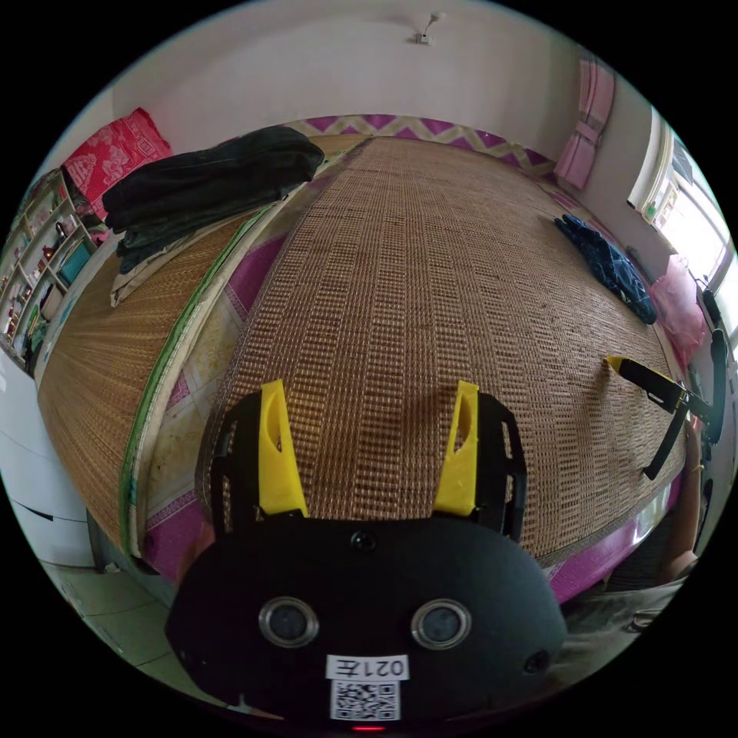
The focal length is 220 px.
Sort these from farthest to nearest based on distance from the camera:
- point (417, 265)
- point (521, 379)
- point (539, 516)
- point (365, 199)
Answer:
point (365, 199)
point (417, 265)
point (521, 379)
point (539, 516)

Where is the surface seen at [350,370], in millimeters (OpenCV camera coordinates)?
(-20, -5, 207)

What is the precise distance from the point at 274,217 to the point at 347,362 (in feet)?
1.292

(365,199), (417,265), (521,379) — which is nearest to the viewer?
(521,379)

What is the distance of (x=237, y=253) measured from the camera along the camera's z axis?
292mm

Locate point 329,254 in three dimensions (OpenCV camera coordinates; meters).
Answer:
(-0.062, -0.174, 0.281)

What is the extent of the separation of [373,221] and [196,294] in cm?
31.2

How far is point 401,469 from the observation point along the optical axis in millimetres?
171

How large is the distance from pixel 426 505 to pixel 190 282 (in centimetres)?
42.7

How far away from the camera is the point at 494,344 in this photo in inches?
8.95

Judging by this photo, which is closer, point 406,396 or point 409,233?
point 406,396

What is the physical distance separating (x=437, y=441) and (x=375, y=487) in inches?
2.62

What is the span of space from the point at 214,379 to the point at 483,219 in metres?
0.581

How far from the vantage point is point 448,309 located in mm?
246

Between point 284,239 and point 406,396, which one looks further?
point 284,239

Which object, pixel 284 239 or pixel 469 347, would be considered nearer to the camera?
pixel 469 347

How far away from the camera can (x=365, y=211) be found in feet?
1.140

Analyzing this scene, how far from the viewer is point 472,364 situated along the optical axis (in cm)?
21.5

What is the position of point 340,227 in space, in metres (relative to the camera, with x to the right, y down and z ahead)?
(-0.053, -0.249, 0.315)

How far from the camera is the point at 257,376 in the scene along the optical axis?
0.655 ft

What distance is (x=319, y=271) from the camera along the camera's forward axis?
26.5cm

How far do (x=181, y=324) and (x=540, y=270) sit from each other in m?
0.591

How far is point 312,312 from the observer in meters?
0.235
